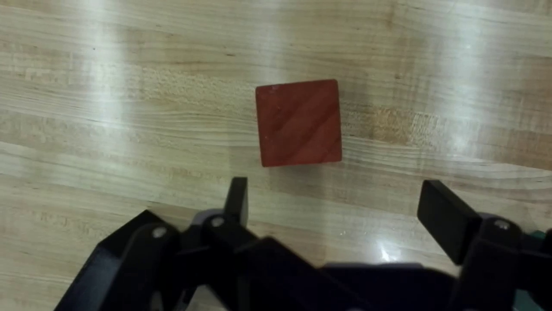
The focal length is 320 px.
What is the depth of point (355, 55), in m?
0.23
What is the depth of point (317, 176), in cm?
24.4
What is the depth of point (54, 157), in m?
0.25
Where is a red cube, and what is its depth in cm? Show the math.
Position in the image: (299, 123)
Opposite edges: (296, 82), (302, 164)
Size in the image = sqrt((302 - 296)**2 + (164 - 82)**2) = 82 px
Physical size ~ 4.8 cm
Distance = focal length * physical size / size in the image = 320 * 4.8 / 82 = 18.7 cm
